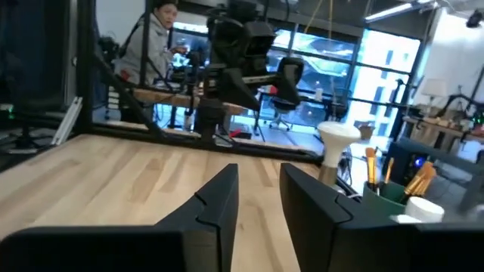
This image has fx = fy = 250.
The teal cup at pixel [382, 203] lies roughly 0.295m from the fingertips.
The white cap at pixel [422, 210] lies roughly 0.197m from the fingertips.
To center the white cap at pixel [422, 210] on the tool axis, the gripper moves 0.154m to the right and 0.086m down.
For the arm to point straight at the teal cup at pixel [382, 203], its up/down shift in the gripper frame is 0.147m down.
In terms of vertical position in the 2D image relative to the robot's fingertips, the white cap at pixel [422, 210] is further down.
